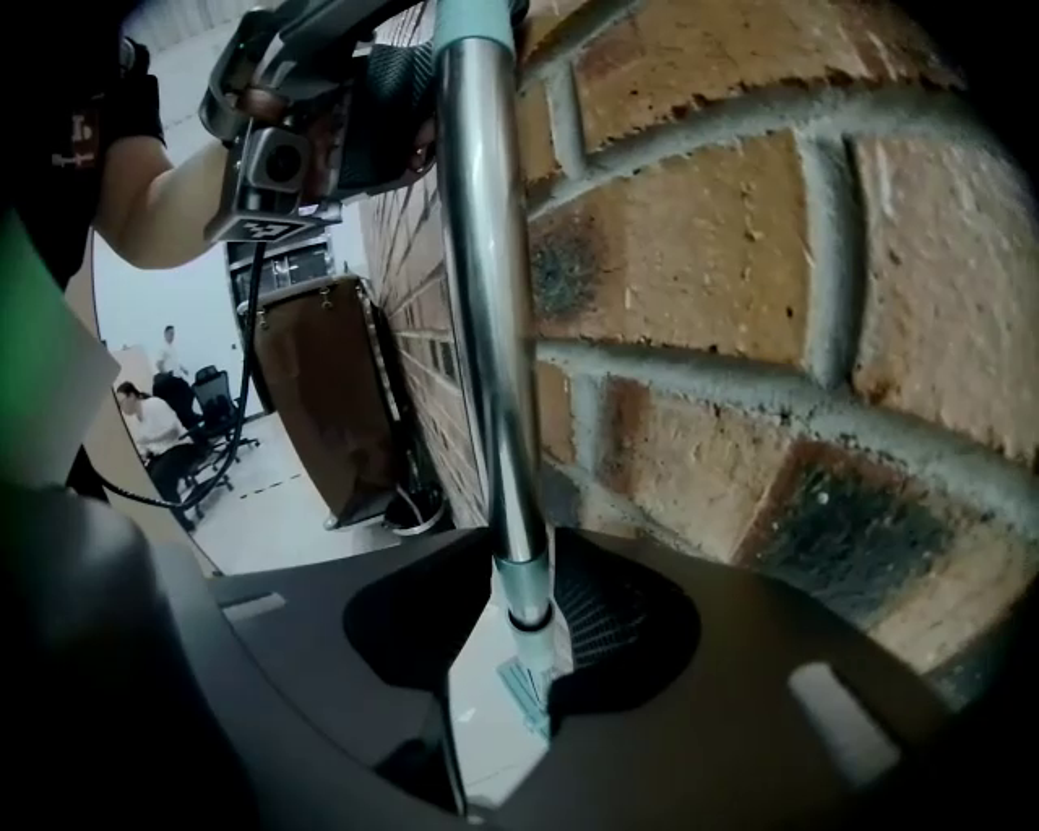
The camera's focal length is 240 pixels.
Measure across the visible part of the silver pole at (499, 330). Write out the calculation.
True size ≈ 2.2 cm
Edges: (456, 334), (532, 328)
Apparent size = √((532 - 456)² + (334 - 328)²) = 76 px
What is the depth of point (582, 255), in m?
0.072
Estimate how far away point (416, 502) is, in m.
0.832
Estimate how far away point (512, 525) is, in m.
0.087
